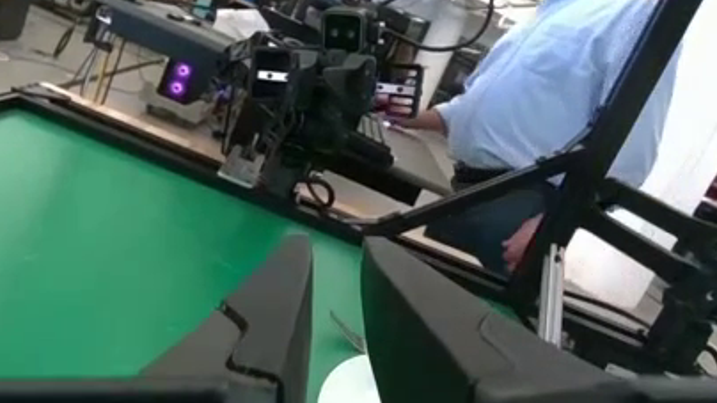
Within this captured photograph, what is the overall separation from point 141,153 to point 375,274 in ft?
2.247

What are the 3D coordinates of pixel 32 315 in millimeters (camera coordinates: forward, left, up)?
(367, 219, -77)

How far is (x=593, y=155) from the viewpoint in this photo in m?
0.809

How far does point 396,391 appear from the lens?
87 millimetres

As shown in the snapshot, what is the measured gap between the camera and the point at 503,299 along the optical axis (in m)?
0.843

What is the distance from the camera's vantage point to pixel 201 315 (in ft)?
1.507

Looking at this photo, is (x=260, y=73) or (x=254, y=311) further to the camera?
(x=260, y=73)

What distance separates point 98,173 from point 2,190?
0.416ft

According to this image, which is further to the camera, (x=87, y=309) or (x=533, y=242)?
(x=533, y=242)

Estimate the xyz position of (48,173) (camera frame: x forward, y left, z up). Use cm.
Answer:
(54.6, 31.3, 2.8)

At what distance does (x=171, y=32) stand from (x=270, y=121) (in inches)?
16.20

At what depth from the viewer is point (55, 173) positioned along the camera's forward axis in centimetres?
55.4

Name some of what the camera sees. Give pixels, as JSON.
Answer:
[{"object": "person", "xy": [547, 66]}]

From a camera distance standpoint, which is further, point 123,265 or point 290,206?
point 290,206

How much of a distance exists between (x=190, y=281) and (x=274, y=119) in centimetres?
27.3

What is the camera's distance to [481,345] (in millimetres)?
68

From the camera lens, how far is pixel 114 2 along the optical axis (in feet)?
3.328

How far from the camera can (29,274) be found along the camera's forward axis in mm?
400
